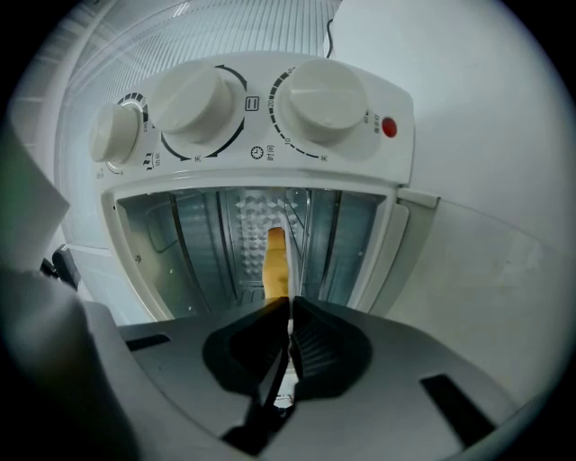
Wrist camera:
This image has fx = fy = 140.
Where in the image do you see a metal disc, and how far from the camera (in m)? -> I'd need a view that shows the metal disc, and this one doesn't.
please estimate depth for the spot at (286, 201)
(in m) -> The depth is 0.328 m.
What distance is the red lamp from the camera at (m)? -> Its depth is about 0.060 m.
